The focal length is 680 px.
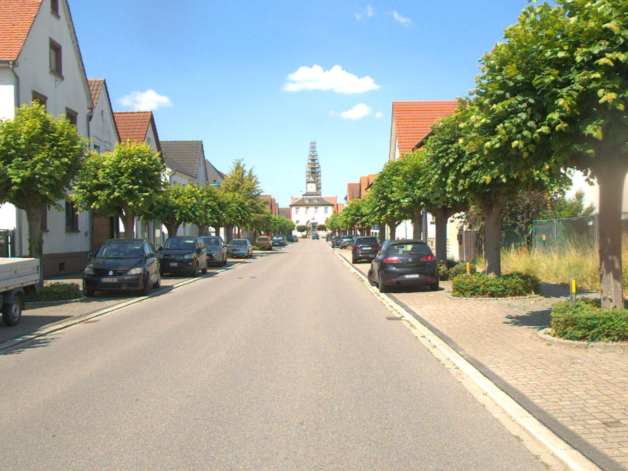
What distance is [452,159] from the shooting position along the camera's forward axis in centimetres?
1562

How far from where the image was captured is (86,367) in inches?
333

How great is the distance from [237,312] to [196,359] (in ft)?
17.9

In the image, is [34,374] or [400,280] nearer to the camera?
[34,374]

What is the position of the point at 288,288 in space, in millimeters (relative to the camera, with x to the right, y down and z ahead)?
(-793, 1553, 20986)

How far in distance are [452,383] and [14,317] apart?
29.3ft

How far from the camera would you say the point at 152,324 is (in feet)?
42.1

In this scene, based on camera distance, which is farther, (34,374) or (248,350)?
(248,350)

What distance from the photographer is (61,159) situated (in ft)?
58.7

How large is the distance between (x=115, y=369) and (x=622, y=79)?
22.7 ft

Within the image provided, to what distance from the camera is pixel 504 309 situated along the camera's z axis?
13978 millimetres

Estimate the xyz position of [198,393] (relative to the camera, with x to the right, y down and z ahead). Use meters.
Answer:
(-1.16, 1.51, 6.84)

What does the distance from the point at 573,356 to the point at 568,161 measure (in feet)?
9.12

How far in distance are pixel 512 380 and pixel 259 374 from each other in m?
2.81

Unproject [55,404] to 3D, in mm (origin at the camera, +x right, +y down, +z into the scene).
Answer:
(-2470, 1540, 6545)

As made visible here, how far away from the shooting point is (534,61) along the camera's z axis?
9.53 metres

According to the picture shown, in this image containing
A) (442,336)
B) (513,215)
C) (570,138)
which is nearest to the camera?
(570,138)

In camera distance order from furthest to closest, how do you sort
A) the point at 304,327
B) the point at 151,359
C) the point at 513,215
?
the point at 513,215
the point at 304,327
the point at 151,359

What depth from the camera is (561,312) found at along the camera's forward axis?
9850 millimetres

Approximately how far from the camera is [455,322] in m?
12.4

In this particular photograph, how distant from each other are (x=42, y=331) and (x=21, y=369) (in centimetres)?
382

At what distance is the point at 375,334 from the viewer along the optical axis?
11.1 meters

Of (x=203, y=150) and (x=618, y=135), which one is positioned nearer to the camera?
(x=618, y=135)
